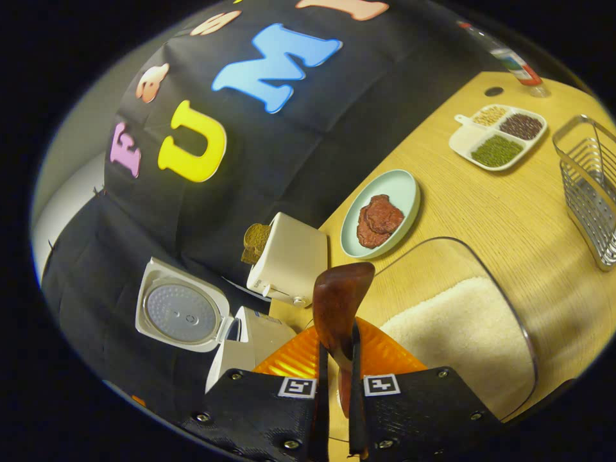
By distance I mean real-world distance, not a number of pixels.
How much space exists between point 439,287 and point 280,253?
31.1 centimetres

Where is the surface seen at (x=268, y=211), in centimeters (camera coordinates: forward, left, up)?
(78.3, 15.3, 8.5)

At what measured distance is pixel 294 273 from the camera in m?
0.418

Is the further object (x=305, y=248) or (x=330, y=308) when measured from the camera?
(x=305, y=248)

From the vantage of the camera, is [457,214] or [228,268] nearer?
[457,214]

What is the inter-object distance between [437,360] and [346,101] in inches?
26.07

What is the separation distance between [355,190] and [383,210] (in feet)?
0.916

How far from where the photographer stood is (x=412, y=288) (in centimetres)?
23.9

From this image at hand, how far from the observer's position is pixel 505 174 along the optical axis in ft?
0.544

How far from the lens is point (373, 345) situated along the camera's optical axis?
0.313 ft

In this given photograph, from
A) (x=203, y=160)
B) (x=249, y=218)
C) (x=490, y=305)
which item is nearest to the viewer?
(x=490, y=305)

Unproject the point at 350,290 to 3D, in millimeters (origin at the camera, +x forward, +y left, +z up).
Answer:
(87, -19, -31)

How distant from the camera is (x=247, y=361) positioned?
19.0 centimetres

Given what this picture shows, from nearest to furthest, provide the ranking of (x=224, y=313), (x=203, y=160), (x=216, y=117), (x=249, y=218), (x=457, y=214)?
1. (x=457, y=214)
2. (x=224, y=313)
3. (x=216, y=117)
4. (x=203, y=160)
5. (x=249, y=218)

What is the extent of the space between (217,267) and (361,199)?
882 millimetres

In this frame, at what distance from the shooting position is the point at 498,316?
110 millimetres

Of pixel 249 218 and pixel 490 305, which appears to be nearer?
pixel 490 305

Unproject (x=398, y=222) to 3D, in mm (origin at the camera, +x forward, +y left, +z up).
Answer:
(316, -148, 16)

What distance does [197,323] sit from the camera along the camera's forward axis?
0.414 metres

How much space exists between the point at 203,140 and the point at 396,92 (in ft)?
2.150

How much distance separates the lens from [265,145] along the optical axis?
0.610m

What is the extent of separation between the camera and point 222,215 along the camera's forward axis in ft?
2.670

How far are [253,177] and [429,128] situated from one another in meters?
0.586
